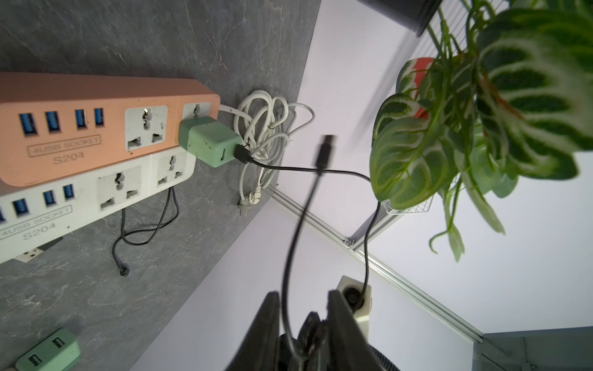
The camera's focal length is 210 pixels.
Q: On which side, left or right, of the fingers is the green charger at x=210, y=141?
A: left
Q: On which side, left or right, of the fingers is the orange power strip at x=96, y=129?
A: left
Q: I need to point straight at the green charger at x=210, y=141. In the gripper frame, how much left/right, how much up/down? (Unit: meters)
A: left 0.081 m, up 0.034 m
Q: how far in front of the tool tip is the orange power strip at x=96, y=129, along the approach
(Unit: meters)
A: around 0.074 m
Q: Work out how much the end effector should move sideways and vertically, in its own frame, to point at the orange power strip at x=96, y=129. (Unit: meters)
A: left 0.133 m, up 0.056 m
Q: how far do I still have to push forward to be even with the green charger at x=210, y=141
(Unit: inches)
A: around 4.9 in
